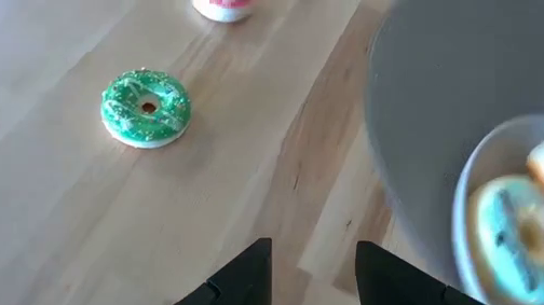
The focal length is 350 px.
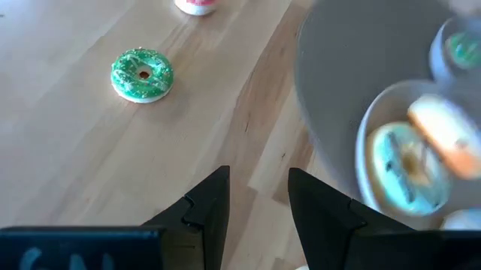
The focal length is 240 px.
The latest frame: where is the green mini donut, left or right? left
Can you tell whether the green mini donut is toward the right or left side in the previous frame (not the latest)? left
